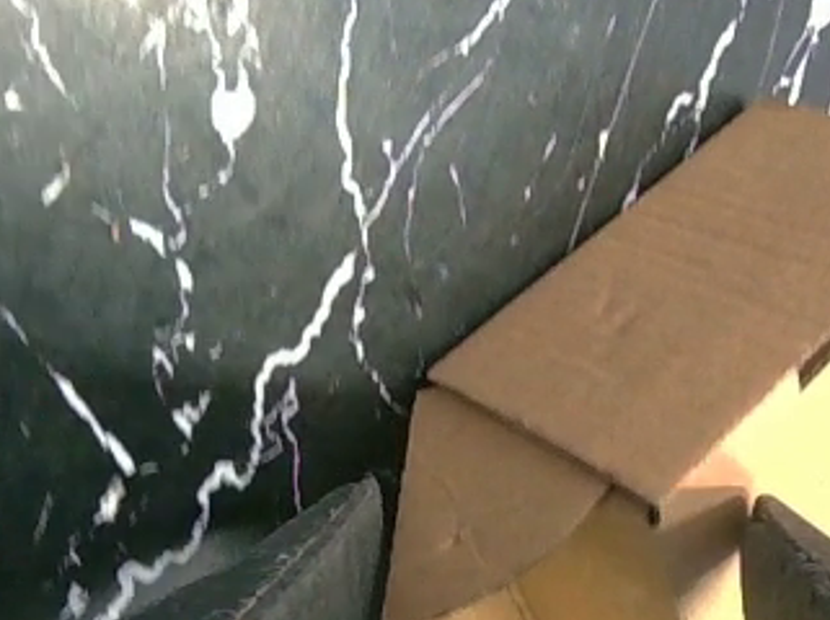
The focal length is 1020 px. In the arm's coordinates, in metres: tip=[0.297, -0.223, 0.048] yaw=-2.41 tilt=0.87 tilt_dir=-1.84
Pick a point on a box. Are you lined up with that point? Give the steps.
Box: pixel (779, 329)
Where the gripper would land, going straight down: (555, 515)
Error right in the image ≈ 0.033 m
Error up in the image ≈ 0.024 m
Image right, in the arm's axes = (cos(yaw), sin(yaw)) = (cos(-2.41), sin(-2.41)) = (-0.744, -0.668)
Image up, in the arm's axes = (-sin(yaw), cos(yaw)) = (0.668, -0.744)
Move = error right × image right + error up × image up = 0.033 × (-0.744, -0.668) + 0.024 × (0.668, -0.744) = (-0.009, -0.040) m
Target = tip + move = (0.297, -0.223) + (-0.009, -0.040) = (0.288, -0.263) m
Length of the move = √((-0.009)² + (-0.040)²) = 0.041 m
Lined up (within 0.02 m)? 0.041 ≥ 0.02, so no
